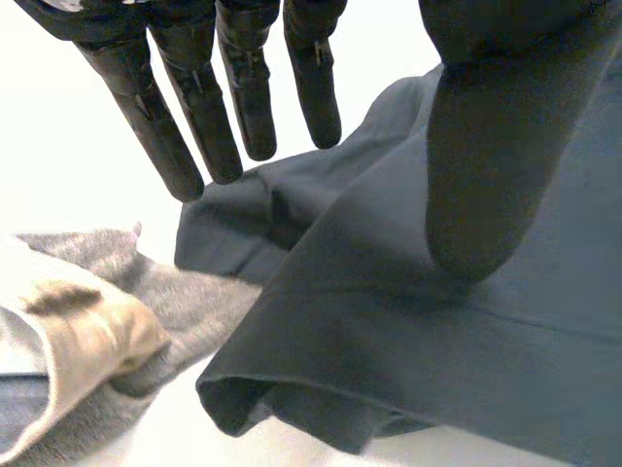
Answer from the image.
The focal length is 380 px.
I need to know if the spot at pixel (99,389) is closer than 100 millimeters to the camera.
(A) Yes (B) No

B

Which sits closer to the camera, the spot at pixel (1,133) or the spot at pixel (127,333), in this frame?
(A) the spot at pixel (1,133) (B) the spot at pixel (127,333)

B

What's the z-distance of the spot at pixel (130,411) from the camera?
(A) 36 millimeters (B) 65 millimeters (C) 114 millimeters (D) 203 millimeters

D

